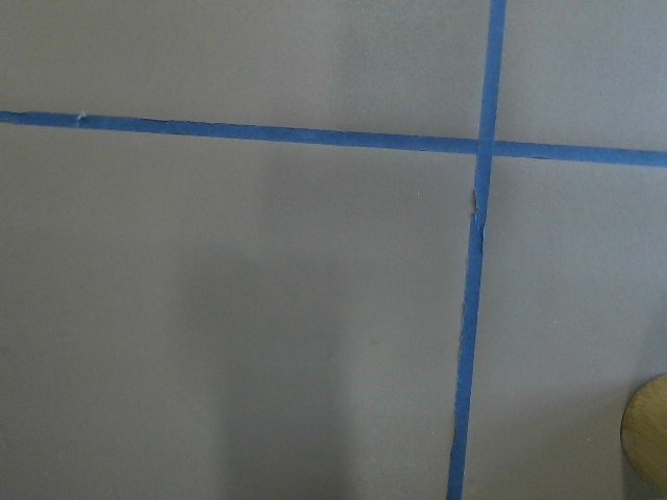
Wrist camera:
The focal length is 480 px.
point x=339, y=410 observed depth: 33 cm
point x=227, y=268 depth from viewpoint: 34 cm
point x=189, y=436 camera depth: 34 cm
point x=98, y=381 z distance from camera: 34 cm
